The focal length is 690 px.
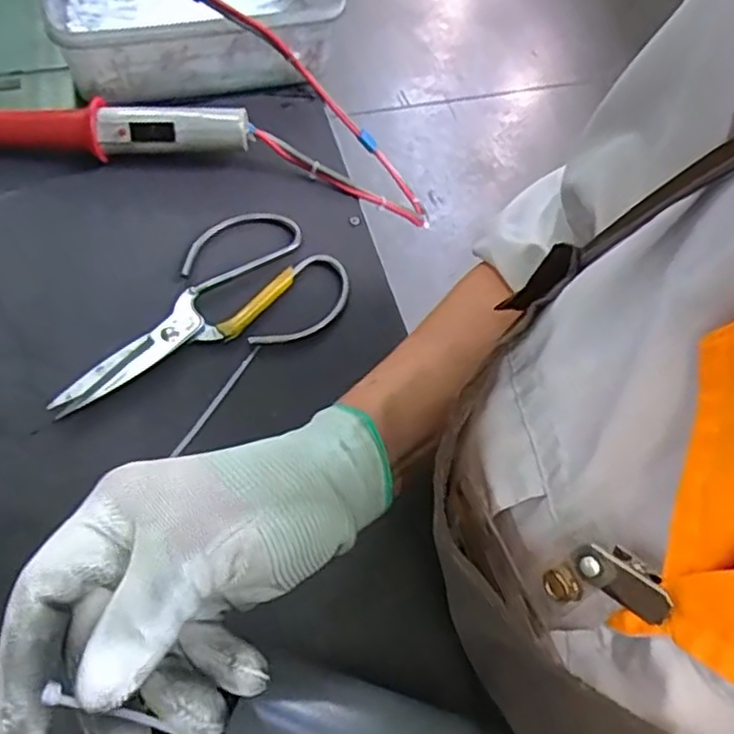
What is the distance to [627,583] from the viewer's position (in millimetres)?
186

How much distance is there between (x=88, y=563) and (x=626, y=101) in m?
0.251

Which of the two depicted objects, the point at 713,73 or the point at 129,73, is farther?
the point at 129,73

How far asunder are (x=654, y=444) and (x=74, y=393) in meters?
0.328

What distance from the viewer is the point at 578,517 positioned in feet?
0.705

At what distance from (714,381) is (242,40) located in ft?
1.505

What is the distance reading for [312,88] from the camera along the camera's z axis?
582mm

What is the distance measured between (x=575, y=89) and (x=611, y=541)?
186.0 cm

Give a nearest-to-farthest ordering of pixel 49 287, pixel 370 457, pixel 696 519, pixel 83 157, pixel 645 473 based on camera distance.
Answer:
pixel 696 519 → pixel 645 473 → pixel 370 457 → pixel 49 287 → pixel 83 157

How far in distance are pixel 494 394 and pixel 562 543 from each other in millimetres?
54

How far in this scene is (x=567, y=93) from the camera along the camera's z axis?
5.972 feet

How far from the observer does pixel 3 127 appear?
0.498 m

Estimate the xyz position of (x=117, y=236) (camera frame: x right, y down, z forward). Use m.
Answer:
(-0.177, -0.092, 0.483)

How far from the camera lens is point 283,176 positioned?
1.706 feet

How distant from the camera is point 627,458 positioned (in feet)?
0.673

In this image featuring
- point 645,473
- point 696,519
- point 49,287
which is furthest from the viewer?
point 49,287

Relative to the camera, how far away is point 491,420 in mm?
240

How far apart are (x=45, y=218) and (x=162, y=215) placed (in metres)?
0.083

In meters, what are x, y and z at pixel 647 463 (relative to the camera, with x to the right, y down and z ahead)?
(0.081, 0.028, 0.203)

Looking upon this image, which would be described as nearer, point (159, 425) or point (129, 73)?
point (159, 425)

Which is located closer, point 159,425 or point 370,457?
point 370,457

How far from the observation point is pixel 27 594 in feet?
0.769

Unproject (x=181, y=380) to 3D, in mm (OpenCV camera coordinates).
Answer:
(-114, 8, 416)
